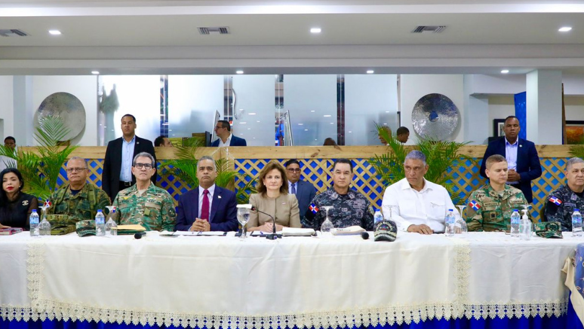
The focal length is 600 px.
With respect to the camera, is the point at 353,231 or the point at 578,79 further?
the point at 578,79

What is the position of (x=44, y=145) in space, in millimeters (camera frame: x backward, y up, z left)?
(-6803, 223, 2845)

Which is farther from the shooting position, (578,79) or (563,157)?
(578,79)

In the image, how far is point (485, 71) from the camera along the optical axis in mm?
7167

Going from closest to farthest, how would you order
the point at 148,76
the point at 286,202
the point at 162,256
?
the point at 162,256, the point at 286,202, the point at 148,76

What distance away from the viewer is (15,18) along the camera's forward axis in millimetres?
5343

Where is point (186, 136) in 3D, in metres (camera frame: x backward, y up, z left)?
(-9.07, 0.43, 1.61)

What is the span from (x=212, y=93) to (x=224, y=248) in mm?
6254

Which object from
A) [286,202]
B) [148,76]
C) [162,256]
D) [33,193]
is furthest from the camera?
[148,76]

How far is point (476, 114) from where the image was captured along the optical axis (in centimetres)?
1028

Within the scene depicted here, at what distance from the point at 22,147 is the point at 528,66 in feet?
18.5

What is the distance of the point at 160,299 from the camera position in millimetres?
3031

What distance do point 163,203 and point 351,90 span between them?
217 inches

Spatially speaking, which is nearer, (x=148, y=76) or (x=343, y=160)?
(x=343, y=160)

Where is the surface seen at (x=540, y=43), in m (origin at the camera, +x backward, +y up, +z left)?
(-6.81, 1.35, -2.79)

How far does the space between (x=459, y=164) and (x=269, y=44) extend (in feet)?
8.07

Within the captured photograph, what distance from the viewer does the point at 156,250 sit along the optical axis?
3.03 metres

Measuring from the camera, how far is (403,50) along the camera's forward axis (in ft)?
22.2

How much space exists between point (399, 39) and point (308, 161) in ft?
5.35

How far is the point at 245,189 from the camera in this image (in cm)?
616

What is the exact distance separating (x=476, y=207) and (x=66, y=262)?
2483 millimetres

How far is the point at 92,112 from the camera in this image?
964 cm

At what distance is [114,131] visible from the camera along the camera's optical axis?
972 centimetres
